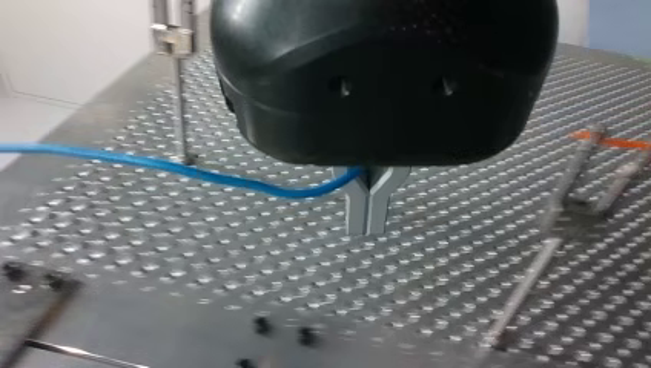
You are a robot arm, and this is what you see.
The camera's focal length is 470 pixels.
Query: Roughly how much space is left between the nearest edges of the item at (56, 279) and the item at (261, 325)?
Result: 12.9 cm
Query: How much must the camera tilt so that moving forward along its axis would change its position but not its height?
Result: 39 degrees
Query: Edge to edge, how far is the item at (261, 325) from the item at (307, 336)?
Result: 1.8 cm
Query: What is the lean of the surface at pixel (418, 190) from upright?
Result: 90 degrees
